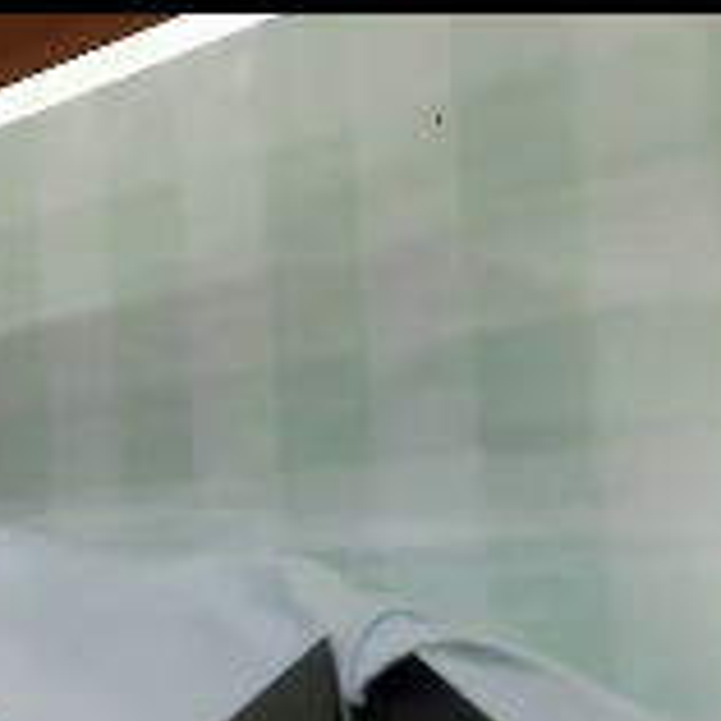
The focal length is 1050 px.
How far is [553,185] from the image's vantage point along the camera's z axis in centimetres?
33.3

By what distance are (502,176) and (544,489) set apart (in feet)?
0.33

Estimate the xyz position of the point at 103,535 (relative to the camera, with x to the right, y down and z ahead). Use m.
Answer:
(-0.104, 0.071, 0.421)

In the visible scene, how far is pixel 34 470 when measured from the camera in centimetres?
44.6

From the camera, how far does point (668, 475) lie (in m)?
0.30

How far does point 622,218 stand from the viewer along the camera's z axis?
321 millimetres

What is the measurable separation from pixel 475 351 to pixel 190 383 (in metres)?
0.12

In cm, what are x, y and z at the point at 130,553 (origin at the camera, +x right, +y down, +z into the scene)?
(-9.1, 7.6, 41.2)

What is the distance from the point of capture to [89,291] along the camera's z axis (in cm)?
43.8

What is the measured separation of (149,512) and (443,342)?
0.14 metres

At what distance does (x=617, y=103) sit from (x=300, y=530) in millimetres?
175

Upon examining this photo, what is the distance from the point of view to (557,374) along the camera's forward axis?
12.85 inches

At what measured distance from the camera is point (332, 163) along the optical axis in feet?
1.24

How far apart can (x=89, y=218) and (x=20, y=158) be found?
54mm

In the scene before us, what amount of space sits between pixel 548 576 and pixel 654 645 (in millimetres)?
37

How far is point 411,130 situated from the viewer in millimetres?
362

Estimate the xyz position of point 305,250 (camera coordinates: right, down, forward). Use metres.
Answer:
(-0.020, -0.039, 0.381)

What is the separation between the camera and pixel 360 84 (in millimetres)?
375
